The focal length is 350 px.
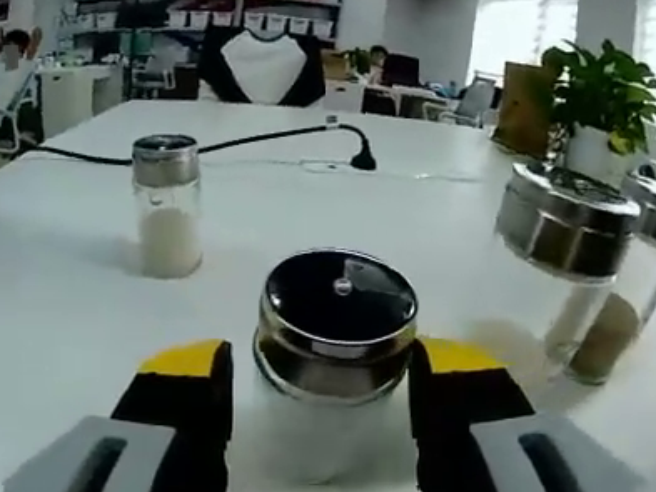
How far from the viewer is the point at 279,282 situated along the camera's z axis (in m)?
0.10

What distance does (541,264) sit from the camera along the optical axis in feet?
0.31

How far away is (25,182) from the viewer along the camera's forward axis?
302mm

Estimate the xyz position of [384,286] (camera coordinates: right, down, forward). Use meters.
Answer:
(0.016, 0.012, 0.099)

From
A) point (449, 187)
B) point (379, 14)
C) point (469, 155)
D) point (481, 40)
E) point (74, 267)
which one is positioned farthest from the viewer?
point (379, 14)

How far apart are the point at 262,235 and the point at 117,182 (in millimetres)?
201

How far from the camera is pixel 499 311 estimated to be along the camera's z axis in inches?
4.38

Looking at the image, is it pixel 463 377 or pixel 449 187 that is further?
pixel 449 187

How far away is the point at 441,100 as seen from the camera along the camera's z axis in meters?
2.79

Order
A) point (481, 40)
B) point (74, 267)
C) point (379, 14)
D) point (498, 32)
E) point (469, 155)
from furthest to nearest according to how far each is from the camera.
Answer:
point (379, 14) > point (481, 40) > point (498, 32) > point (469, 155) > point (74, 267)

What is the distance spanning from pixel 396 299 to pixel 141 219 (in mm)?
179

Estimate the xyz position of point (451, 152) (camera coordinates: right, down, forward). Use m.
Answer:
(0.260, -0.189, 0.682)

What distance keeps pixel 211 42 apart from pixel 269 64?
0.736 feet

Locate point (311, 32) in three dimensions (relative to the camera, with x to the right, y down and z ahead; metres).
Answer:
(-0.227, -2.915, 4.172)

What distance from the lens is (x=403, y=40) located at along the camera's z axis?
4546 millimetres

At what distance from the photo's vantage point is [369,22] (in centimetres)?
425.4

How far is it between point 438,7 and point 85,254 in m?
5.34

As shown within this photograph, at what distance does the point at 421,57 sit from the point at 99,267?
541.3 centimetres

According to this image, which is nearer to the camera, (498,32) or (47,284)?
(47,284)

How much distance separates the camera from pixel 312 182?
42.3 cm

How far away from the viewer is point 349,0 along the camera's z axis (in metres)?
4.06

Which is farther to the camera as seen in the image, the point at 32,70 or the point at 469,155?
the point at 32,70

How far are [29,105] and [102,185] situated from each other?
3204 millimetres
